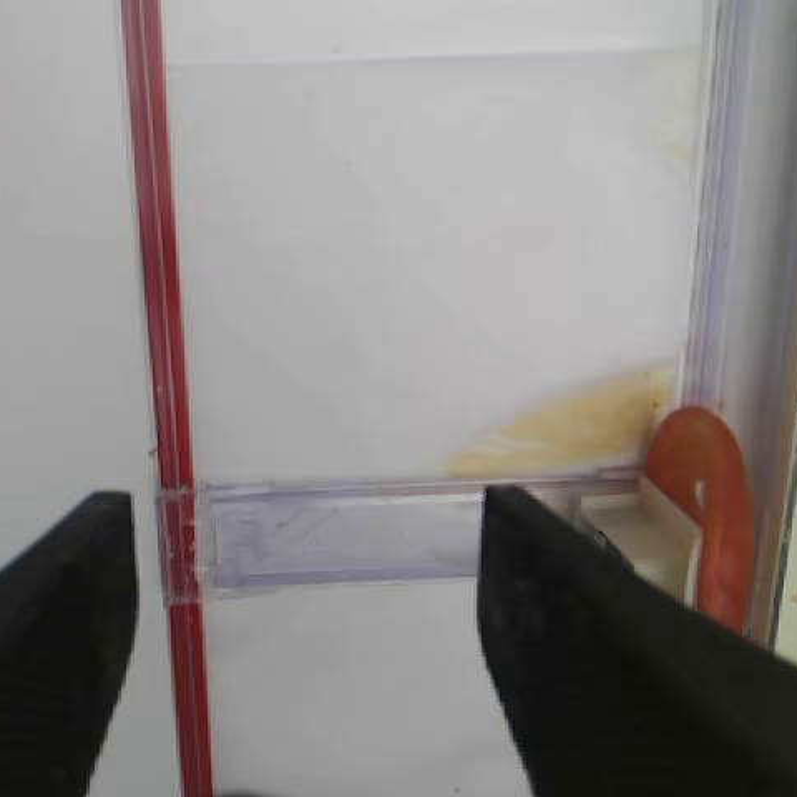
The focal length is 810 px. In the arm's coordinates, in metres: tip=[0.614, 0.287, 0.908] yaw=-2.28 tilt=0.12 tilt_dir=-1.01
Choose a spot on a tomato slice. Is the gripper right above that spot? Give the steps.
Tomato slice: at (694, 464)
Going straight down, the gripper lands at: (287, 340)
Error right in the image ≈ 0.113 m
Error up in the image ≈ -0.029 m
Image right, in the arm's axes = (cos(yaw), sin(yaw)) = (cos(-2.28), sin(-2.28)) = (-0.651, -0.759)
Image up, in the arm's axes = (-sin(yaw), cos(yaw)) = (0.759, -0.651)
Move = error right × image right + error up × image up = 0.113 × (-0.651, -0.759) + (-0.029) × (0.759, -0.651) = (-0.096, -0.067) m
New position = tip + move = (0.614, 0.287) + (-0.096, -0.067) = (0.518, 0.220) m
Length of the move = √((-0.096)² + (-0.067)²) = 0.117 m
Lined up (within 0.02 m)? 0.117 ≥ 0.02, so no
